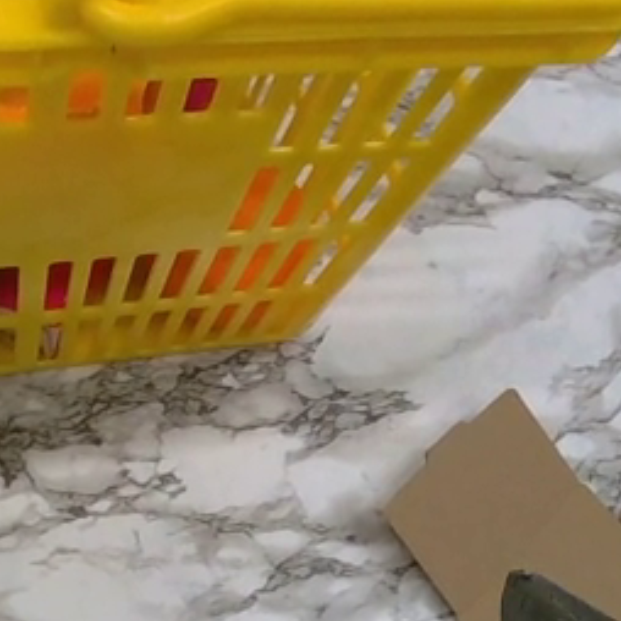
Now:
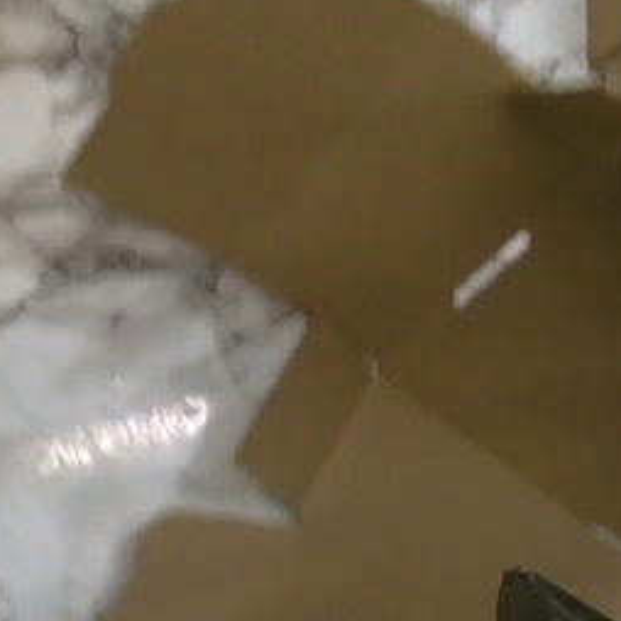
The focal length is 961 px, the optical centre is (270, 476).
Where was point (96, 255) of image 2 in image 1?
[310, 563]
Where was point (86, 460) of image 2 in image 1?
out of view
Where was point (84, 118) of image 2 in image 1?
[308, 463]
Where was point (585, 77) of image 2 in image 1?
out of view
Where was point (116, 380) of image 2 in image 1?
out of view
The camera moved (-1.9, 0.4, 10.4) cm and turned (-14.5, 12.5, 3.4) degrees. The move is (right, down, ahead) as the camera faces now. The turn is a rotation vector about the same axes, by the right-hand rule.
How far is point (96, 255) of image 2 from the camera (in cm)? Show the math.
Match in image 1: (310, 563)
Lens distortion: small
Corrected for the turn = (310, 563) rotated by (14.5, -12.5, -3.4) degrees = (95, 321)
Disparity in y = 321 − 255 = 66 px
Pixels from centre = 321 − 476 = -155 px
Depth = (focal length × move down − pixels from centre × move ahead) / disparity = (961 × 0.4 − (-155) × 10.4) / 66 = (384.4 − (-1612)) / 66 = 1996.4 / 66 = 30.2 cm
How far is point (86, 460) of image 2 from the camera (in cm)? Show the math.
Match in image 1: out of view, so can't triangulate
Depth by eye ≈ 29.7 cm
